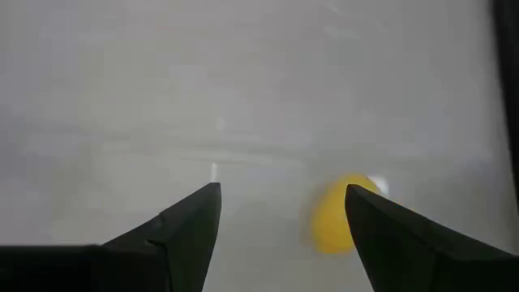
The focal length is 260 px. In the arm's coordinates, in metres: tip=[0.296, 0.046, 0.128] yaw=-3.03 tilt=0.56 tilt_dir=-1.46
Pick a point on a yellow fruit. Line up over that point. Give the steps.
Yellow fruit: pixel (330, 227)
Going straight down, the gripper lands at: (272, 197)
Offset right in the image ≈ 0.044 m
Offset up in the image ≈ -0.025 m
Image right, in the arm's axes = (cos(yaw), sin(yaw)) = (cos(-3.03), sin(-3.03)) = (-0.994, -0.111)
Image up, in the arm's axes = (-sin(yaw), cos(yaw)) = (0.111, -0.994)
Move = offset right · image right + offset up · image up = 0.044 · (-0.994, -0.111) + (-0.025) · (0.111, -0.994) = (-0.047, 0.020) m
Goal = tip + move = (0.296, 0.046) + (-0.047, 0.020) = (0.249, 0.066) m
Length of the move = √((-0.047)² + 0.020²) = 0.051 m
Lined up already (within 0.02 m)? 0.051 ≥ 0.02, so no
